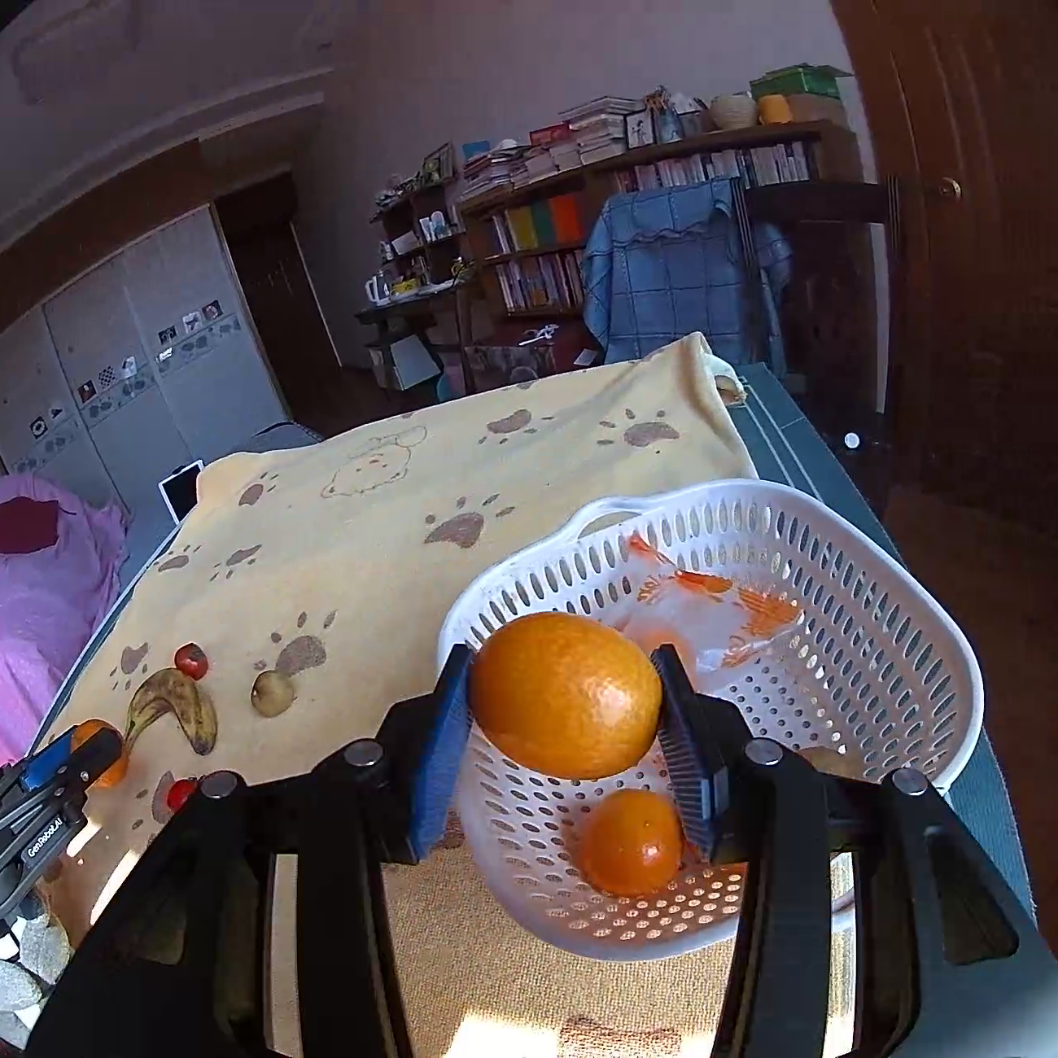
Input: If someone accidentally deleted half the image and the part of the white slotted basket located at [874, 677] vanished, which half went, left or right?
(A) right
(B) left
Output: (A) right
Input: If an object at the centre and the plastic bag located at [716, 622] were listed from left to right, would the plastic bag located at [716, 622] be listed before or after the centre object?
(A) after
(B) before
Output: (A) after
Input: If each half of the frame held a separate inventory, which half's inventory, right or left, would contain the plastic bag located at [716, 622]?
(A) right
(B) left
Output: (A) right
